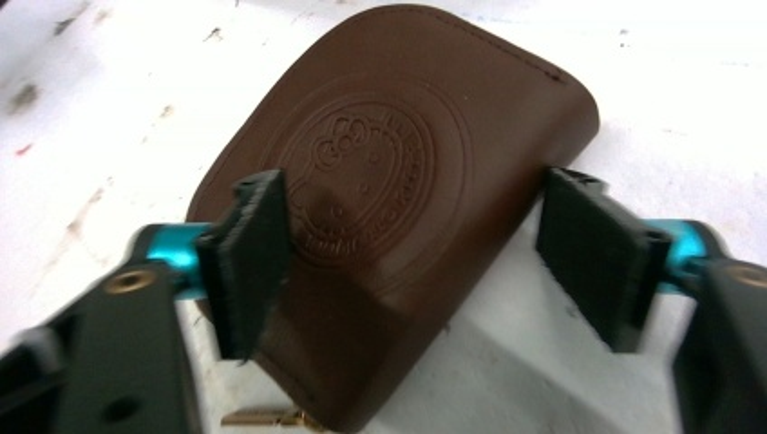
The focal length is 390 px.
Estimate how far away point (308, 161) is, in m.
0.109
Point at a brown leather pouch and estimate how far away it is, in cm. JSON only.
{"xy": [416, 120], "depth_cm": 10.0}
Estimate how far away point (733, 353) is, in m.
0.051
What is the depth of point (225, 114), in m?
0.175
